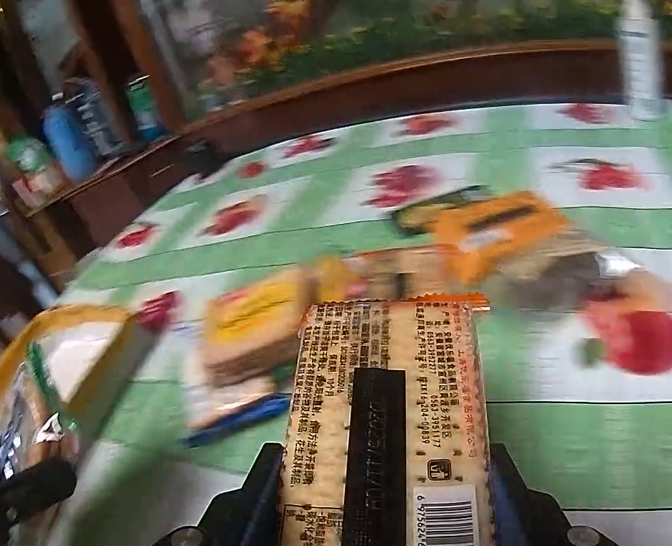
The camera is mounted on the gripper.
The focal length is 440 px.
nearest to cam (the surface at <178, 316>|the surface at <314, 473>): surface at <314, 473>
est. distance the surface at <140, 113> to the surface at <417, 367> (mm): 1713
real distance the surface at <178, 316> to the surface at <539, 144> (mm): 403
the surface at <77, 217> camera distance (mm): 2011
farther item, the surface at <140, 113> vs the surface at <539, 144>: surface at <140, 113>
